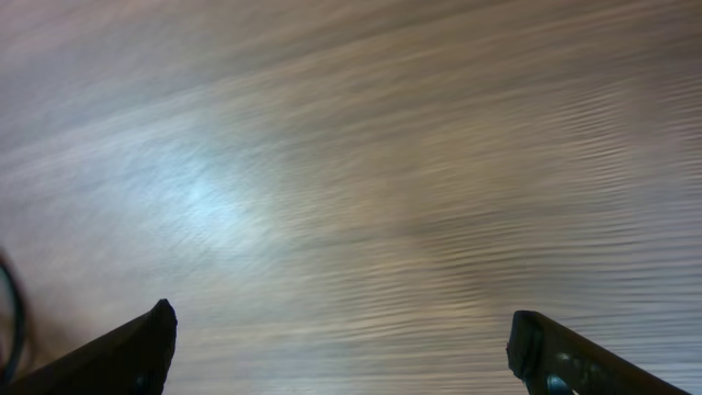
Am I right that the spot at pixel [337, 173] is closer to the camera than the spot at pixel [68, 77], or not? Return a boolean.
True
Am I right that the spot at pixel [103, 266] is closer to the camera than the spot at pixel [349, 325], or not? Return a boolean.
False
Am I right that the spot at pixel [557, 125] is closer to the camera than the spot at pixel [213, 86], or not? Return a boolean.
True
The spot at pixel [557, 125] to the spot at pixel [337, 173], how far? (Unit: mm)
My estimate is 105 mm.
